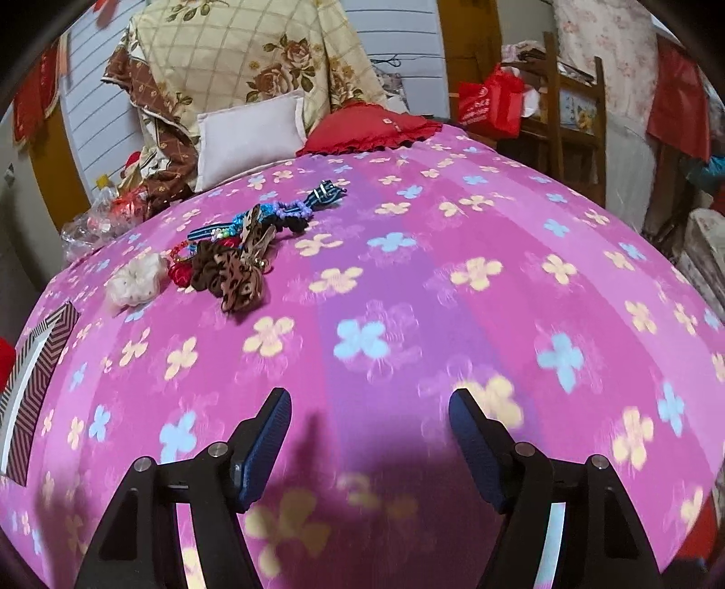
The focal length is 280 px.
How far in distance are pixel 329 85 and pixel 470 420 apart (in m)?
1.123

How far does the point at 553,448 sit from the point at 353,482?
0.107 metres

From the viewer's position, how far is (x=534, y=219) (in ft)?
0.907

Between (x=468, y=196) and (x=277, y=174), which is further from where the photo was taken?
(x=277, y=174)

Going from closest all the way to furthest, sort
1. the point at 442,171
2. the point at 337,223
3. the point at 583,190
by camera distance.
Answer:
the point at 337,223
the point at 442,171
the point at 583,190

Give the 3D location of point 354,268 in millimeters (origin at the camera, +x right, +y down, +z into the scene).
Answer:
(-9, -46, 243)

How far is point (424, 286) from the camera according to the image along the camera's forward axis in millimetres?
214

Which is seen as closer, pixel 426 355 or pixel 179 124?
pixel 426 355

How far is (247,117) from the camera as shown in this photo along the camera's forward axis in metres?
0.748

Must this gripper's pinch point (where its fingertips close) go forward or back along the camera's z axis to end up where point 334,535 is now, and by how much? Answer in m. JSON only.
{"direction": "back", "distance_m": 0.027}

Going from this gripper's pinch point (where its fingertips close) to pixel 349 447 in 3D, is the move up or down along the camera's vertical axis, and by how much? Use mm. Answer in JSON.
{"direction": "down", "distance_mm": 29}

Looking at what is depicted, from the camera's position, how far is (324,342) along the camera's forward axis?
189 mm

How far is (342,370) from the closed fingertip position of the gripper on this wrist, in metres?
0.044

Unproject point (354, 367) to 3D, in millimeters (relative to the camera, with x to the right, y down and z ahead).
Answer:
(-7, 28, 170)

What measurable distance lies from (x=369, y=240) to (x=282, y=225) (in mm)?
100

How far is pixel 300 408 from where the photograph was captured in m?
0.155

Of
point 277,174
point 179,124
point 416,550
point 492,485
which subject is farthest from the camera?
point 179,124

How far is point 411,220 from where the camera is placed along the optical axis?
29.5 centimetres

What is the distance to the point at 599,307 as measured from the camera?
0.170 metres

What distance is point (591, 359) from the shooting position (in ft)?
0.464

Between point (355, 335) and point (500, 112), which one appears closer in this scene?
point (355, 335)

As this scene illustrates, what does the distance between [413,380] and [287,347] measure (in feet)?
0.295

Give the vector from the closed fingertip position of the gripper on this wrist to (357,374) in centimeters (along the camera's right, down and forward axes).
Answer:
(-0.6, -0.4, 3.7)

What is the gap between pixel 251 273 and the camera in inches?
9.15

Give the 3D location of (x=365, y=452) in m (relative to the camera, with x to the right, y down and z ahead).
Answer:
(0.000, 0.067, 0.132)

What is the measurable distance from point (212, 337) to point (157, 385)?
6.5 cm

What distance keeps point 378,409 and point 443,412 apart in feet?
0.117
